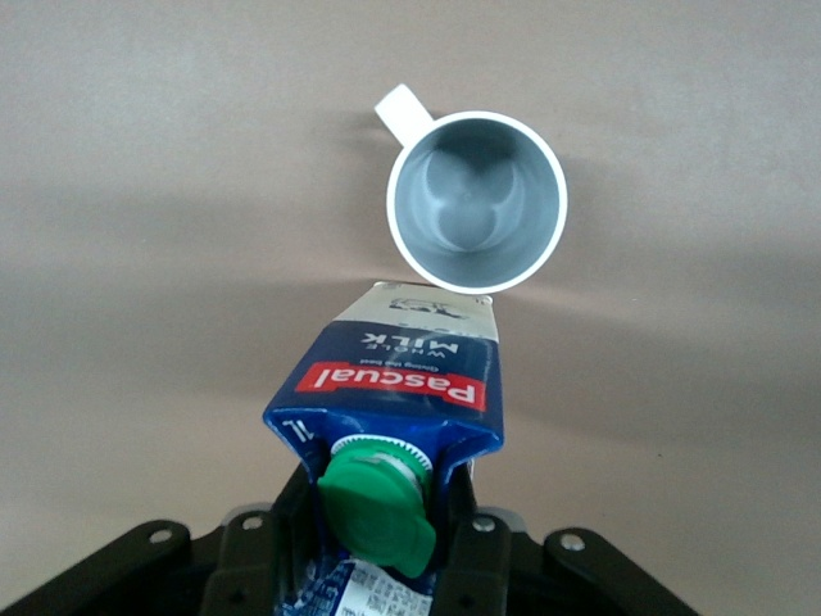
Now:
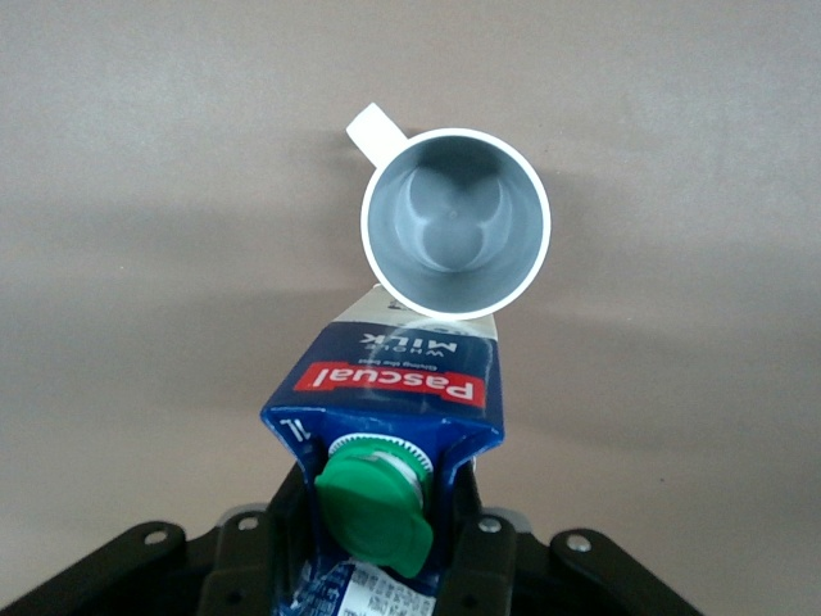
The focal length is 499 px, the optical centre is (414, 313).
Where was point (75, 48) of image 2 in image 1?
[103, 23]
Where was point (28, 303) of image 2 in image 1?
[52, 273]
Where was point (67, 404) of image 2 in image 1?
[87, 373]
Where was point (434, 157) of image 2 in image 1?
[452, 140]
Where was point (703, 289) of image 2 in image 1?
[705, 272]
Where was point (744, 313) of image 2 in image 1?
[743, 297]
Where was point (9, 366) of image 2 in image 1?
[32, 334]
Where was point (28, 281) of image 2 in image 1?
[52, 252]
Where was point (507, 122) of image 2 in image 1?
[523, 107]
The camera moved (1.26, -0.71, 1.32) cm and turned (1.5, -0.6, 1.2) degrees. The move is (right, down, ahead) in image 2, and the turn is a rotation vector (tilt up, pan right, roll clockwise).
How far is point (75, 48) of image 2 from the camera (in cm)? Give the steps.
Match in image 1: (103, 23)
Lens distortion: small
Without the rotation = (103, 23) rotated by (-1.5, 0.6, -1.2) degrees = (109, 48)
Shift in x = 109 − 75 = 34 px
Pixels from centre = 109 − 414 = -305 px
Depth = (focal length × move right − pixels from centre × move ahead) ÷ shift = (499 × 1.26 − (-305) × 1.32) ÷ 34 = (628.74 − (-402.6)) ÷ 34 = 1031.34 ÷ 34 = 30.3 cm
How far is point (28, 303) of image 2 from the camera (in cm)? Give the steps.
Match in image 1: (52, 273)
Lens distortion: small
Without the rotation = (52, 273) rotated by (-1.5, 0.6, -1.2) degrees = (60, 294)
Shift in x = 60 − 28 = 32 px
Pixels from centre = 60 − 414 = -354 px
Depth = (focal length × move right − pixels from centre × move ahead) ÷ shift = (499 × 1.26 − (-354) × 1.32) ÷ 32 = (628.74 − (-467.28)) ÷ 32 = 1096.02 ÷ 32 = 34.3 cm
